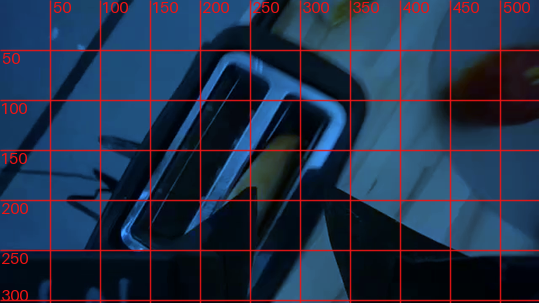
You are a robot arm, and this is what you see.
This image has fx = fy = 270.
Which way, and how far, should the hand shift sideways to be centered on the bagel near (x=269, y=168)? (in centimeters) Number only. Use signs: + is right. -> -1.1
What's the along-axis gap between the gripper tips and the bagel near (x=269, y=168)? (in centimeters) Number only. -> 5.4
